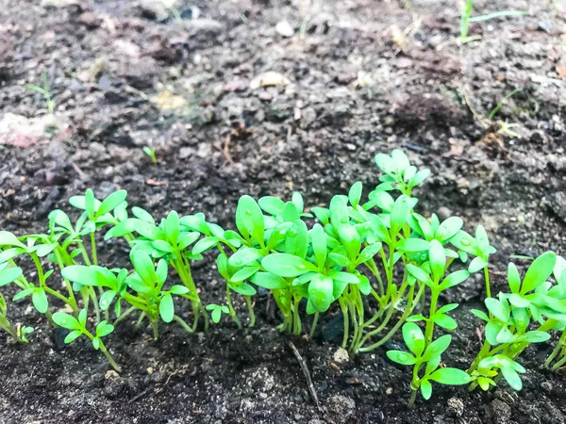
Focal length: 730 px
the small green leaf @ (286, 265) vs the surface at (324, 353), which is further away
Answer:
The surface at (324, 353)
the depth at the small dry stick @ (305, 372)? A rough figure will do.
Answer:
29 cm
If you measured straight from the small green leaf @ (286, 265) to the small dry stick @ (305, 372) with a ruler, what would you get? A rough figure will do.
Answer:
6 cm
